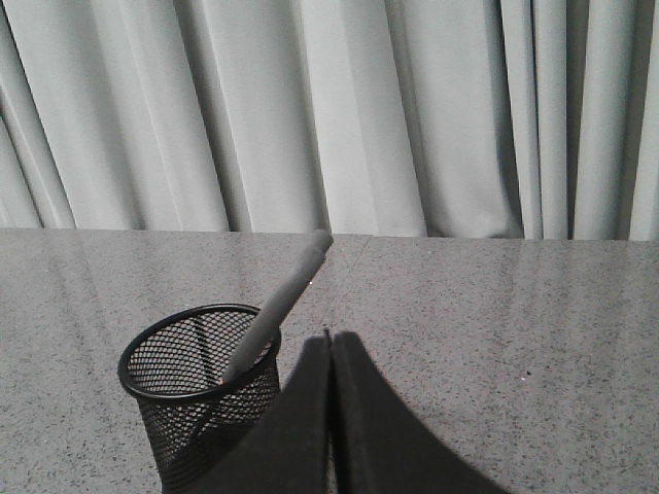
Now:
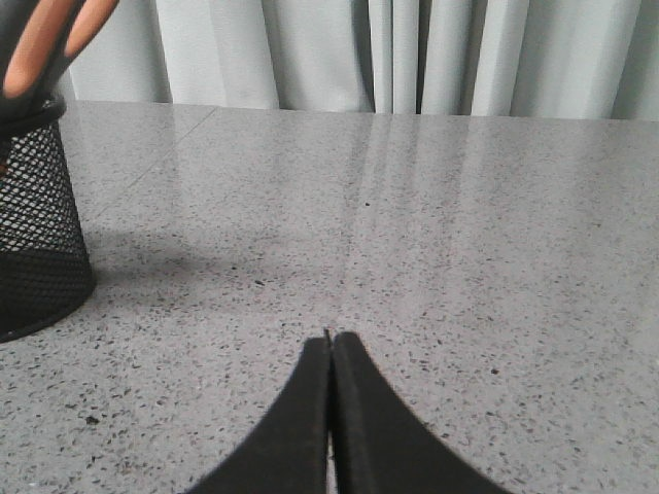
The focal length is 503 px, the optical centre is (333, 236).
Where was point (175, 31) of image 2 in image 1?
[336, 175]
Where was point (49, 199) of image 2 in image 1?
hidden
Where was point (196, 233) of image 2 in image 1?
hidden
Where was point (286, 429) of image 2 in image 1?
on the gripper
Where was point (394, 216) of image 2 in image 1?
[558, 392]
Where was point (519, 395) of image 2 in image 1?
out of view
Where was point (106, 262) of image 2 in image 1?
hidden
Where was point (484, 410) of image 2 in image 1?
out of view
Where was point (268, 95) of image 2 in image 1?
[416, 223]
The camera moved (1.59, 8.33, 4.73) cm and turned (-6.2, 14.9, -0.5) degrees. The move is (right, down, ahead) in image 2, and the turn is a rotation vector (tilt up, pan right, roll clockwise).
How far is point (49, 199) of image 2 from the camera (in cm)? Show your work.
Match in image 1: hidden, so can't triangulate
Estimated depth ≈ 22.6 cm
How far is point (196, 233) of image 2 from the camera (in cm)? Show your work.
Match in image 1: hidden, so can't triangulate
Estimated depth ≈ 32.3 cm
